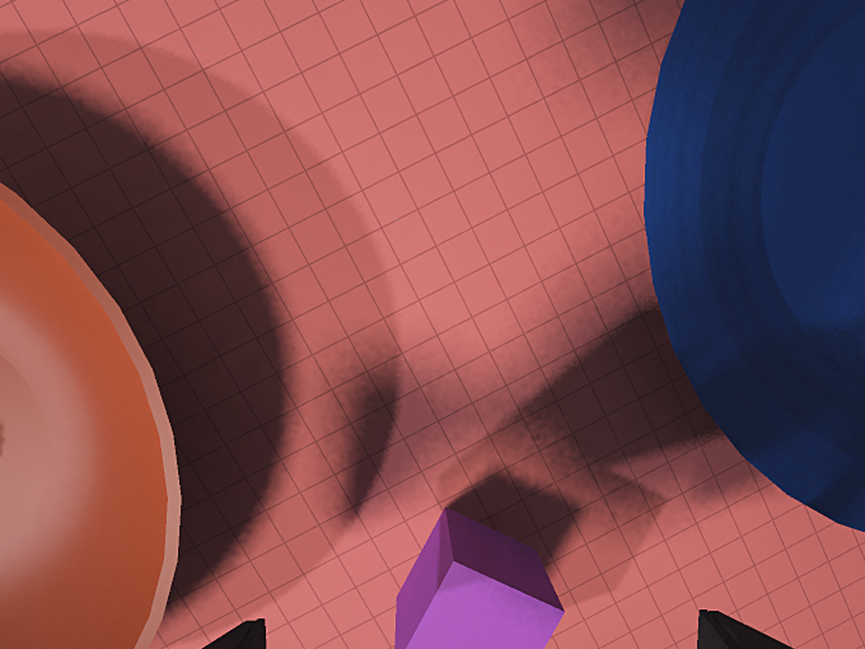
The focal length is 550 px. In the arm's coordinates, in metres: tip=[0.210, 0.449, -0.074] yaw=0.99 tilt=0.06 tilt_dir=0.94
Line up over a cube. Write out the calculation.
Cube: pixel (473, 608)
Going straight down, the gripper lands at: (479, 612)
Gap right in the image ≈ -0.001 m
Gap up in the image ≈ 0.001 m
Image right, in the arm's axes = (cos(yaw), sin(yaw)) = (cos(0.99), sin(0.99)) = (0.549, 0.836)
Image up, in the arm's axes = (-sin(yaw), cos(yaw)) = (-0.836, 0.549)
Move = gap right × image right + gap up × image up = -0.001 × (0.549, 0.836) + 0.001 × (-0.836, 0.549) = (-0.001, 0.000) m
Goal = tip + move = (0.210, 0.449) + (-0.001, 0.000) = (0.209, 0.449) m
Length of the move = √((-0.001)² + 0.000²) = 0.001 m
Lined up already (within 0.02 m)? 0.001 < 0.02, so yes
